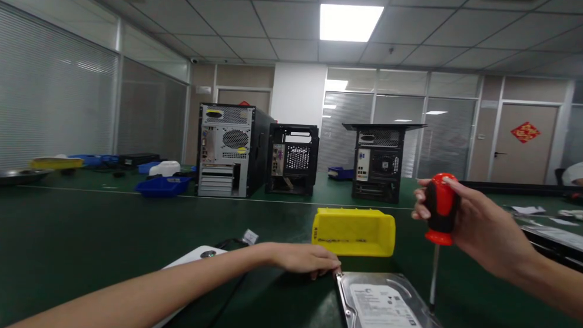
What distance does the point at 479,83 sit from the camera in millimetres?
2895

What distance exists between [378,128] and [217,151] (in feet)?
1.951

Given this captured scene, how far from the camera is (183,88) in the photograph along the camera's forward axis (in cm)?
368.7

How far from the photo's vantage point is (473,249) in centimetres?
19.0

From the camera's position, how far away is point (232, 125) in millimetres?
643

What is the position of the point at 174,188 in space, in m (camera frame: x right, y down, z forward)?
(-0.391, 0.105, 0.694)

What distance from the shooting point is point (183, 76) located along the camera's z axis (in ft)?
11.643

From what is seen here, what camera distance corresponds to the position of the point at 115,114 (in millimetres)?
2718

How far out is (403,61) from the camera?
7.766 ft

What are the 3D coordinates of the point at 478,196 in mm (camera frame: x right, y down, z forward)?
(188, 44, 171)

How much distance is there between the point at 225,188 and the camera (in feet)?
2.323

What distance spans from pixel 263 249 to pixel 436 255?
207mm

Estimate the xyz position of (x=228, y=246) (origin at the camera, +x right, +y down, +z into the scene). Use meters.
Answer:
(-0.114, 0.201, 0.386)

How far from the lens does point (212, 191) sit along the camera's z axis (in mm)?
717
